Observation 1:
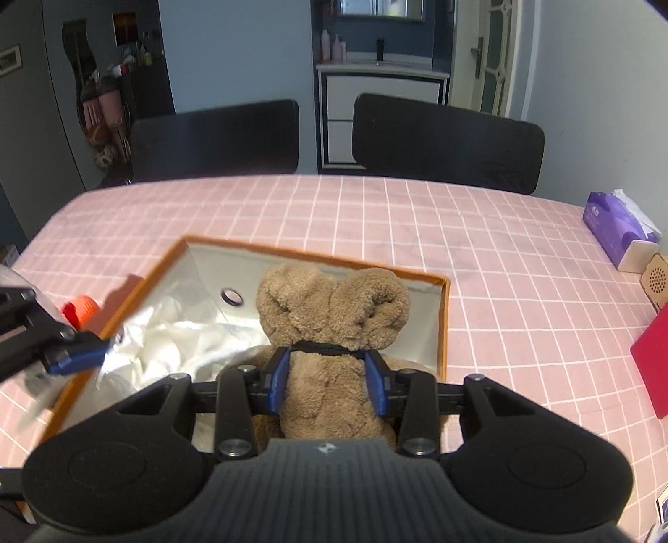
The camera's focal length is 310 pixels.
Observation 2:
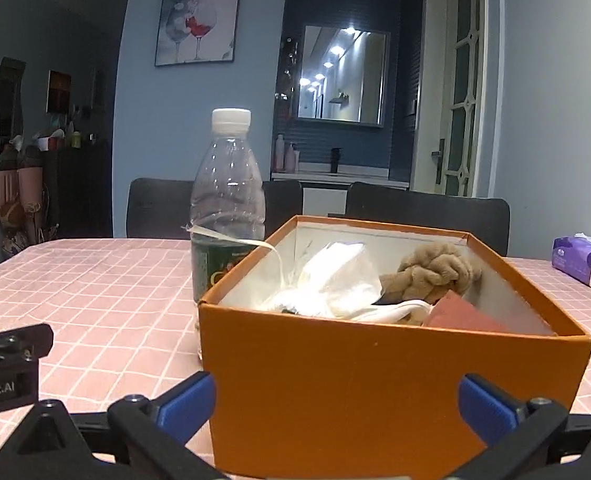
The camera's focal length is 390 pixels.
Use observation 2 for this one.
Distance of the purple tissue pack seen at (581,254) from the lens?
~668 mm.
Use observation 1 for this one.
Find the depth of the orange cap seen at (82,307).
~291 mm.
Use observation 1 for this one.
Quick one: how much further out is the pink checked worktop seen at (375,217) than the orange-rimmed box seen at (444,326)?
~286 mm.
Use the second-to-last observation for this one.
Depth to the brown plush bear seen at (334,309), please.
~139 mm.
